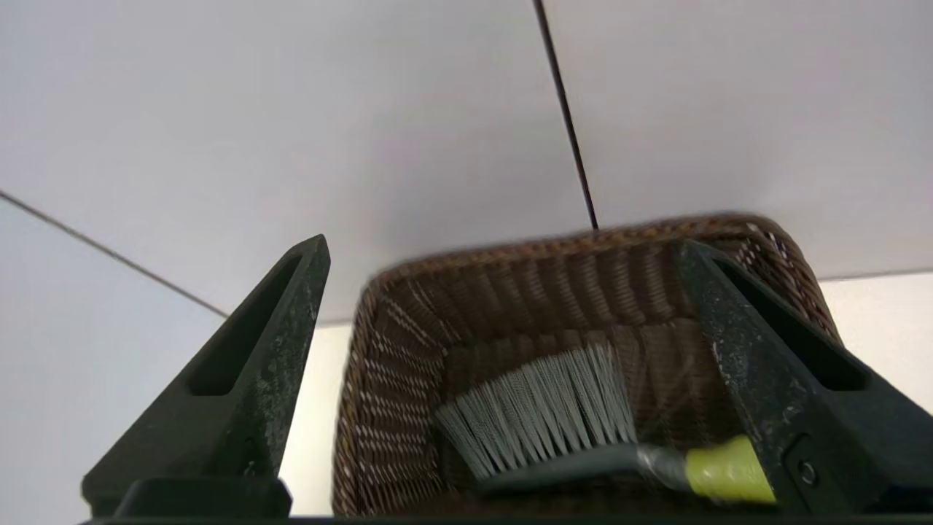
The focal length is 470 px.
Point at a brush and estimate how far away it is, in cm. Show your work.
Pixel: (539, 427)
Edge pixels: (603, 476), (607, 345)
Span in pixels = √((607 - 603)² + (476 - 345)²) = 131 px
Real span ≈ 7.6 cm
Distance from the camera = focal length · real span / span in pixels = 470 · 7.6 / 131 = 27.3 cm
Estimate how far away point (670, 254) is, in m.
0.318
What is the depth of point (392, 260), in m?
0.393
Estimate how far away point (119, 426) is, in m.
0.406
